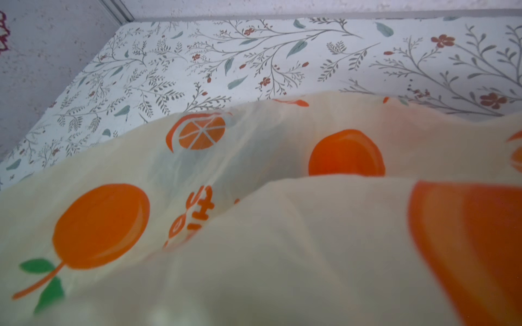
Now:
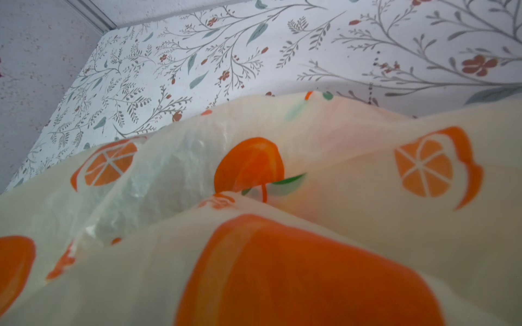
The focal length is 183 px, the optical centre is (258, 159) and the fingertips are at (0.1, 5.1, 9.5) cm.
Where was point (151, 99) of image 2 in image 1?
[184, 94]
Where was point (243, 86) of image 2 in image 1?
[285, 93]
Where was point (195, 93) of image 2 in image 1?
[234, 93]
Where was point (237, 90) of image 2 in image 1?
[279, 95]
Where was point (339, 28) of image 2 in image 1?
[375, 56]
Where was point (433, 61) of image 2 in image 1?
[457, 93]
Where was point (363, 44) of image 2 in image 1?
[397, 72]
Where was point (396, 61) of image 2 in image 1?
[426, 89]
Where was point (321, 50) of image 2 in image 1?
[360, 71]
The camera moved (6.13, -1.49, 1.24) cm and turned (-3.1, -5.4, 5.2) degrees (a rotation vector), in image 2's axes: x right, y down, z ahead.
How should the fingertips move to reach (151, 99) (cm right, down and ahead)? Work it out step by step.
Same point in image 1: (184, 94)
Lens distortion: small
With the camera's turn undone = (184, 94) rotated by (3.1, 5.4, -5.2) degrees = (196, 91)
Disparity in x = 196 - 151 = 45 px
Pixels from centre = 196 - 258 = -62 px
Depth = (focal length * move right - pixels from centre * move ahead) / disparity = (183 * 6.13 - (-62) * 1.24) / 45 = (1121.79 - (-76.88)) / 45 = 1198.67 / 45 = 26.6 cm
Right of the camera ~ -15.6 cm
Down from the camera ~ -8.2 cm
Offset = (right, down, depth) - fingertips = (-15.6, -8.2, 26.6) - (0.1, 5.1, 9.5) = (-15.7, -13.3, 17.1) cm
Is that point where the fingertips would close? no
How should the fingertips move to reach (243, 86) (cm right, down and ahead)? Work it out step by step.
Same point in image 1: (285, 93)
Lens distortion: small
With the camera's turn undone = (285, 93) rotated by (3.1, 5.4, -5.2) degrees = (297, 77)
Disparity in x = 297 - 243 = 54 px
Pixels from centre = 297 - 258 = 39 px
Depth = (focal length * move right - pixels from centre * move ahead) / disparity = (183 * 6.13 - 39 * 1.24) / 54 = (1121.79 - 48.36) / 54 = 1073.43 / 54 = 19.9 cm
Right of the camera ~ -1.6 cm
Down from the camera ~ -7.4 cm
Offset = (right, down, depth) - fingertips = (-1.6, -7.4, 19.9) - (0.1, 5.1, 9.5) = (-1.7, -12.5, 10.4) cm
Is that point where the fingertips would close? no
